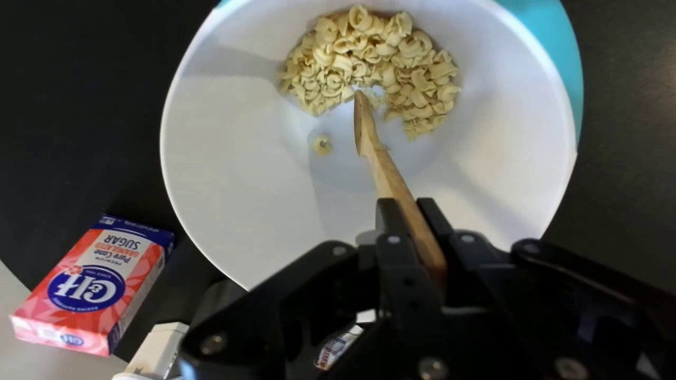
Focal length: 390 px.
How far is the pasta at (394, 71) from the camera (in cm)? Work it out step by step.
Physical size ~ 14.8 cm
Edges: (295, 47), (459, 88)
Apparent size = sqrt((459 - 295)**2 + (88 - 47)**2) = 169 px
Depth = focal length * physical size / apparent size = 390 * 14.8 / 169 = 34.2 cm
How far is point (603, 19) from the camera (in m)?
0.34
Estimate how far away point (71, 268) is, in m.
0.46
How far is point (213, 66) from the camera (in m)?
0.26
